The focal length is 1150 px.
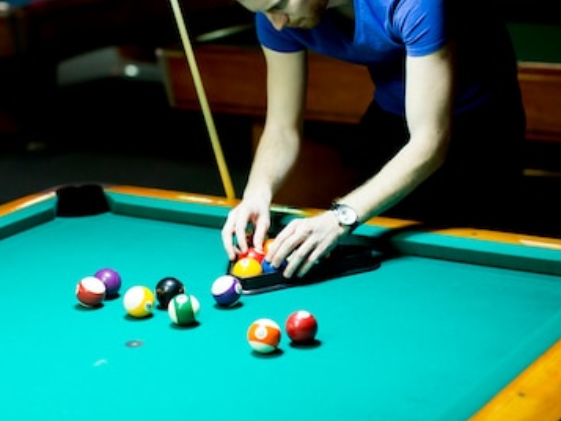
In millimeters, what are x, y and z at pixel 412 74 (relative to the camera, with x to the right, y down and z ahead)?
(245, -252, 2135)

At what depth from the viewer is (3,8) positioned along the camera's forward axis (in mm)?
4638

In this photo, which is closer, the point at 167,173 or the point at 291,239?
the point at 291,239

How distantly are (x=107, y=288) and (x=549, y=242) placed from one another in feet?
2.53

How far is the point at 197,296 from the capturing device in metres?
1.94

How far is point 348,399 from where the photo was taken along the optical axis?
1527 millimetres

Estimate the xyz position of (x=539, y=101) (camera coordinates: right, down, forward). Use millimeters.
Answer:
(760, -321, 3396)

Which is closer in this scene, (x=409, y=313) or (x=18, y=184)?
(x=409, y=313)

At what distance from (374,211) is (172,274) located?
40 cm

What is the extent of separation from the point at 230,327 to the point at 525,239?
588 mm

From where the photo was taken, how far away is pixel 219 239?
2.27m

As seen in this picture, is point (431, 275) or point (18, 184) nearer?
point (431, 275)

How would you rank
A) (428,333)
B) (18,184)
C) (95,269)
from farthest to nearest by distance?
(18,184)
(95,269)
(428,333)

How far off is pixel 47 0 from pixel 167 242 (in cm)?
279

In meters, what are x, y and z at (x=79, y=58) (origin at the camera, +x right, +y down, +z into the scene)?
(-1.37, -1.03, 7.73)

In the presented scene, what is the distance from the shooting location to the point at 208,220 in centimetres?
233

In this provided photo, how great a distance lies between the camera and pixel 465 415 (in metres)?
1.46

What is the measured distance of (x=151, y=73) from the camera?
281 inches

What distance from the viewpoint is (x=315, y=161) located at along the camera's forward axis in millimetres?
3943

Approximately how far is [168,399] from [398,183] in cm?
79

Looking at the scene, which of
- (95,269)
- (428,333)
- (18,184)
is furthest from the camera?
(18,184)

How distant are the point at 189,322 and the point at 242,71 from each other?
7.05ft

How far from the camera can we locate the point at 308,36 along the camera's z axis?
2344 millimetres
